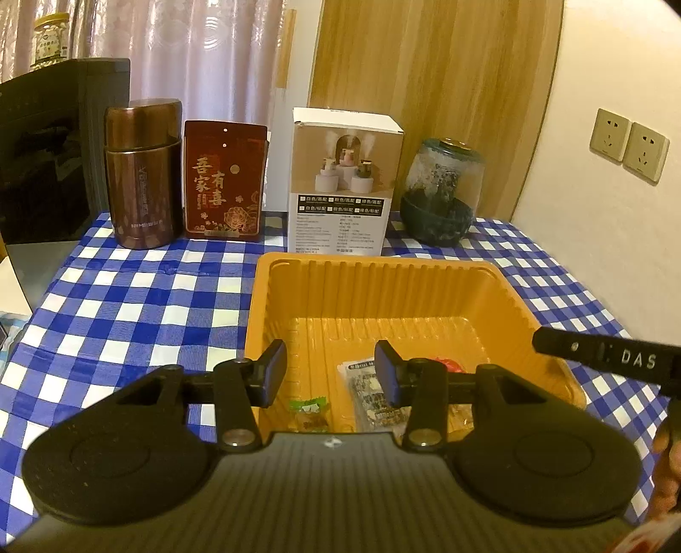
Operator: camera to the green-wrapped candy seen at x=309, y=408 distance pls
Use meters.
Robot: 0.230 meters
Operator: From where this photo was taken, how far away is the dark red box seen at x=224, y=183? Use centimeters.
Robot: 38.8 centimeters
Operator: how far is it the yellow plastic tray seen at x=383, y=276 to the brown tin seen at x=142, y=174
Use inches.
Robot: 12.6 inches
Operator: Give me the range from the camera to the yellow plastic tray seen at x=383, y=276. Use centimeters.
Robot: 33.4 centimeters
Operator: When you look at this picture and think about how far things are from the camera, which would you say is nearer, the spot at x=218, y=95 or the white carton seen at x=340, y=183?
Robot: the white carton seen at x=340, y=183
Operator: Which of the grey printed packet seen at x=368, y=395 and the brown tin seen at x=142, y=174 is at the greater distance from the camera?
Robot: the brown tin
